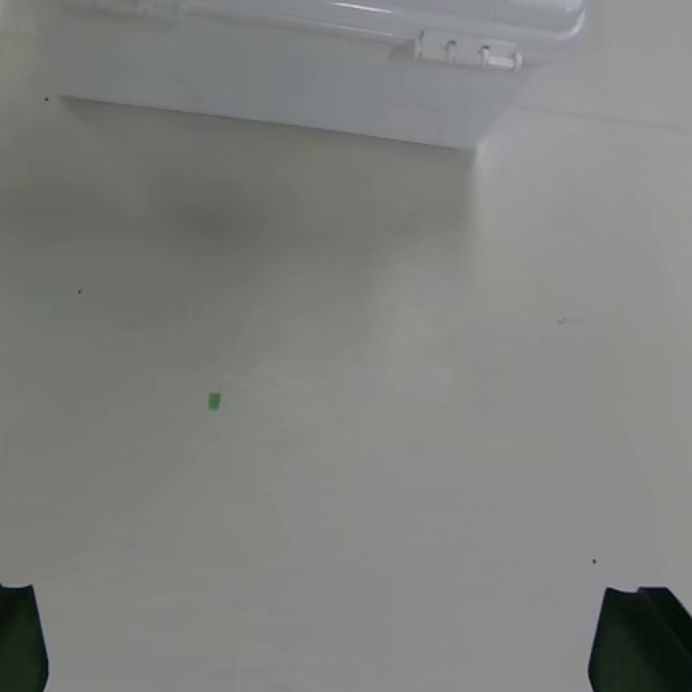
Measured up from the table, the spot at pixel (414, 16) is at 104 mm.
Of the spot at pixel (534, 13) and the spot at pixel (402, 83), the spot at pixel (402, 83) is lower.
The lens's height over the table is 298 mm.
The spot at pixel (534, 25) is 109 mm above the table.
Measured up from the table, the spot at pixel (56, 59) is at 39 mm.
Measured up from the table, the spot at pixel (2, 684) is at 198 mm.
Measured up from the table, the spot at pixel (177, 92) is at 24 mm.
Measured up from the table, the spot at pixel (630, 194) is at 0 mm.
